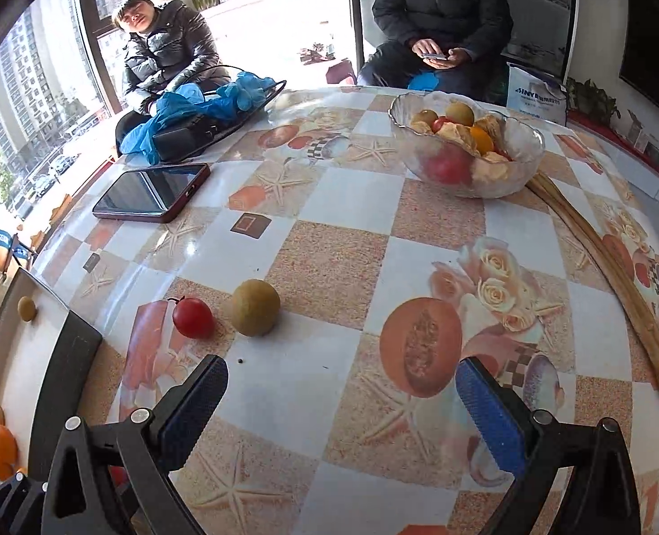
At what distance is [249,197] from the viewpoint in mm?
206

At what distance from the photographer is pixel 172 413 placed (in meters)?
0.066

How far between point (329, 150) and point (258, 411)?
0.216 m

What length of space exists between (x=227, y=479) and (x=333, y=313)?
0.101 m

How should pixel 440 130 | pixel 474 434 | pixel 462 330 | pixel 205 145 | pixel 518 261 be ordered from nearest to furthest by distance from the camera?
pixel 474 434
pixel 462 330
pixel 518 261
pixel 440 130
pixel 205 145

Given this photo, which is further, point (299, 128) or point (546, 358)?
point (299, 128)

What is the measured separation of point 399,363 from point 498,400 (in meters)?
0.055

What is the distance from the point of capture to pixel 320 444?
0.103 m

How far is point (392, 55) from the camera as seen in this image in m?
0.729

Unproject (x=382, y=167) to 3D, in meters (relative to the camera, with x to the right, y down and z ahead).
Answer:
(0.043, -0.082, 0.213)

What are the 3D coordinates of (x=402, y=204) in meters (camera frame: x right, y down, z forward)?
(0.051, -0.044, 0.185)

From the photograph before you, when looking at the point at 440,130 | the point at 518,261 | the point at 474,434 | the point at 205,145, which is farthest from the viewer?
the point at 205,145

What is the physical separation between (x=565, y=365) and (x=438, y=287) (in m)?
0.090

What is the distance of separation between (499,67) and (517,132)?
94.1cm

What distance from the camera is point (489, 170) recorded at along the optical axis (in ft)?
0.476

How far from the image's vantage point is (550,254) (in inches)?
5.79

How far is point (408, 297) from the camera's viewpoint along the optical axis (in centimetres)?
14.2

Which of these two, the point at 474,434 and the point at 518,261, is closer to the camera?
the point at 474,434

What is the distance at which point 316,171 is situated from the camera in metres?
0.218

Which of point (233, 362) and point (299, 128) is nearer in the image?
point (233, 362)

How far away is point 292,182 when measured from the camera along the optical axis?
0.692 feet

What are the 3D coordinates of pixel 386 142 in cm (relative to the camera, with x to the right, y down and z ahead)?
(5.3, -11.9, 23.9)

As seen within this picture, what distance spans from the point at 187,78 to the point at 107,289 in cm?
113.5
